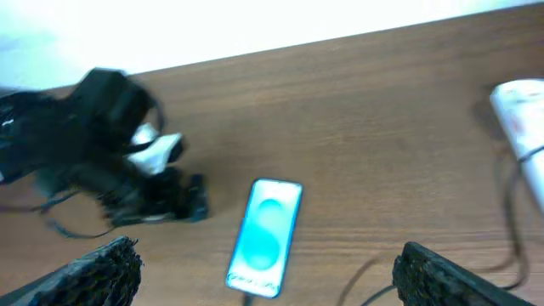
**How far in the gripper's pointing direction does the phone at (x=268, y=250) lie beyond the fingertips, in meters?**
0.217 m.

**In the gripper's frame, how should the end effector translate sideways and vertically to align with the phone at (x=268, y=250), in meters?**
Left by 0.003 m and down by 0.210 m.

